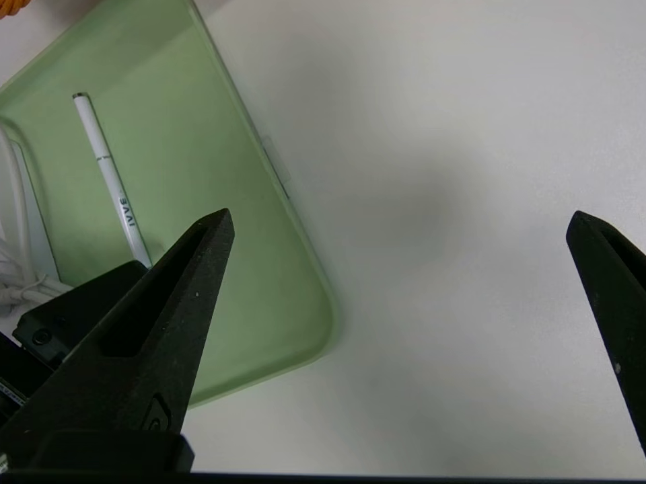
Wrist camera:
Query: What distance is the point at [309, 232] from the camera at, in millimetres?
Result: 278 millimetres
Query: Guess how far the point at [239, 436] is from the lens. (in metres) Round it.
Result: 0.32 metres
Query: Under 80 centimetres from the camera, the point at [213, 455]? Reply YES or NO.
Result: YES
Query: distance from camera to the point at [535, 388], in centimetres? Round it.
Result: 24 centimetres
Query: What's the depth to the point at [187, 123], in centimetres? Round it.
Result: 30 centimetres
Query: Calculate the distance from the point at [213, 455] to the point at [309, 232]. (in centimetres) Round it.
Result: 19 centimetres
